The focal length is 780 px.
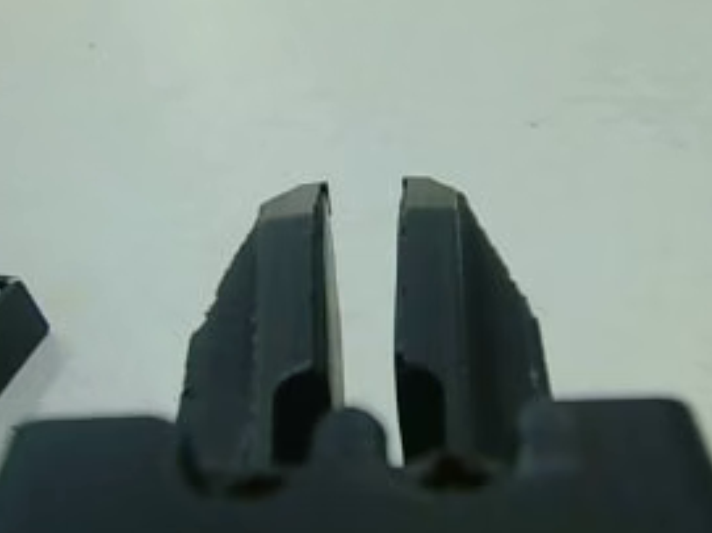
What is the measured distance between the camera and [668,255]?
20.9cm

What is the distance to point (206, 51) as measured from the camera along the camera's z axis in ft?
1.203

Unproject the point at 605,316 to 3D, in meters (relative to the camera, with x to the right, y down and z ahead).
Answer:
(0.063, 0.013, 0.196)

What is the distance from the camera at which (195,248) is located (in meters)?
0.250

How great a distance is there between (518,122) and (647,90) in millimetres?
48

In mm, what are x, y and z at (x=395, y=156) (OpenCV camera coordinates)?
(14, -38, 269)

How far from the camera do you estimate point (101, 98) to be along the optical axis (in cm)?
34.5

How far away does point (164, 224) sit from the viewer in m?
0.262

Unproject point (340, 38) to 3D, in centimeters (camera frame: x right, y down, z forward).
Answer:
(-0.7, -10.5, 35.3)

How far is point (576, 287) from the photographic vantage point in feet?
0.675

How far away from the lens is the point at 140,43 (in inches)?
15.20

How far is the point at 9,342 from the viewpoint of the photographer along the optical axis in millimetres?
216

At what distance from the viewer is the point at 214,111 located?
0.318 meters
